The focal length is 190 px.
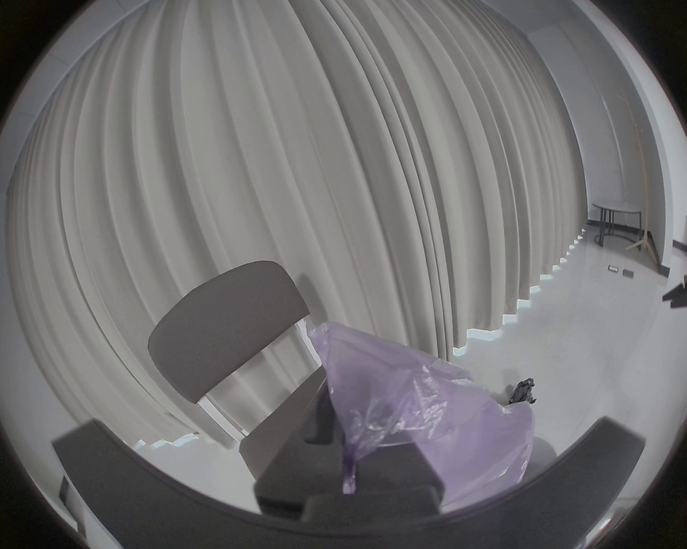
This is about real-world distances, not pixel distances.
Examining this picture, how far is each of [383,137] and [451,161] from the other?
34.5 cm

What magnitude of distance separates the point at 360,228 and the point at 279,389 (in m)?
0.730

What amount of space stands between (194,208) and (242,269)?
31.5 cm

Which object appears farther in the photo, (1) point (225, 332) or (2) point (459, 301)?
(2) point (459, 301)

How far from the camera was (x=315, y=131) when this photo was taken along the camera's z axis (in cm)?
51.4

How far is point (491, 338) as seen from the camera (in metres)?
0.852

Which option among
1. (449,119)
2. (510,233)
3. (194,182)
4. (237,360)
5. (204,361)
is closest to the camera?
(204,361)

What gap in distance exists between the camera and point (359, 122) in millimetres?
514

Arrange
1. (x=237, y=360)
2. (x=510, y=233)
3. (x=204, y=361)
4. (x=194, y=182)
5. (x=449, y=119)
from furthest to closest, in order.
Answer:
(x=510, y=233), (x=449, y=119), (x=194, y=182), (x=237, y=360), (x=204, y=361)

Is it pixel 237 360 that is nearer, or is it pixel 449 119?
pixel 237 360

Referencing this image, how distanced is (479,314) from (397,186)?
0.844 m

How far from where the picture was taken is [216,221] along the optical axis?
0.460 metres

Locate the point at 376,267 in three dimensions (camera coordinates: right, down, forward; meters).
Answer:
(0.113, -0.025, 0.617)

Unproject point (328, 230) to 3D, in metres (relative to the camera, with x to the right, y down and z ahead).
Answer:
(-0.047, -0.143, 0.583)

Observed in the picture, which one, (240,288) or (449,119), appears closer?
(240,288)

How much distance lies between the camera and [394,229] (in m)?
0.623

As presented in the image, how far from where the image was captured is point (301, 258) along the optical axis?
588 mm

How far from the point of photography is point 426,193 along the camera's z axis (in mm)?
558

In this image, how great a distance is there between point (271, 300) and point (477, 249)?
0.903m

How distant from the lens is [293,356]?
24.76 inches

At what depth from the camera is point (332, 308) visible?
61.5 centimetres

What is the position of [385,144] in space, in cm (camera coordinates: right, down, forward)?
(13.2, -40.9, 49.8)

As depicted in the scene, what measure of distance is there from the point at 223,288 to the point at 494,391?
108.3 centimetres
